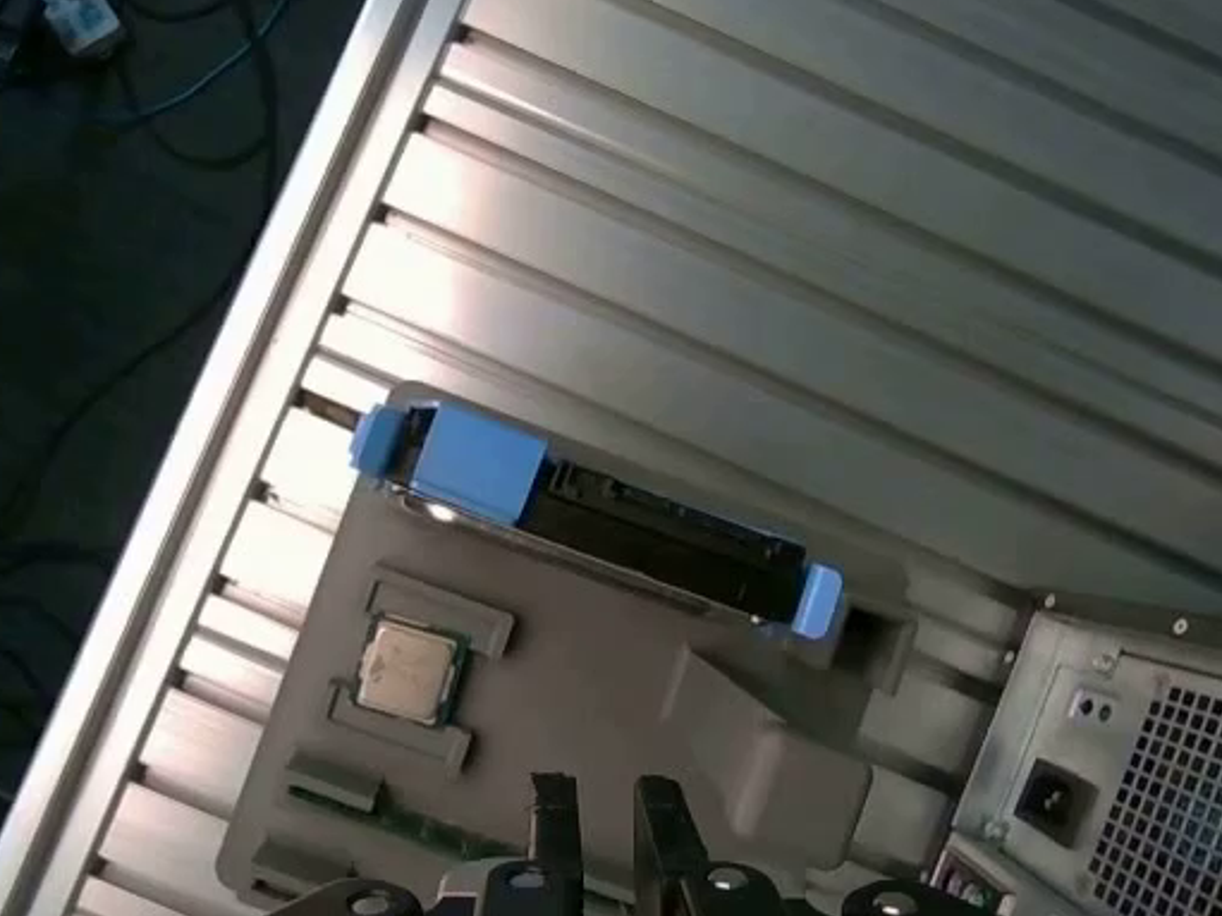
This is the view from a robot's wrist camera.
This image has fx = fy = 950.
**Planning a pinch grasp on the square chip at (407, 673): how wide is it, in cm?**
3.6cm.

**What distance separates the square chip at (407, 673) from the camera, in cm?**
35.5cm.

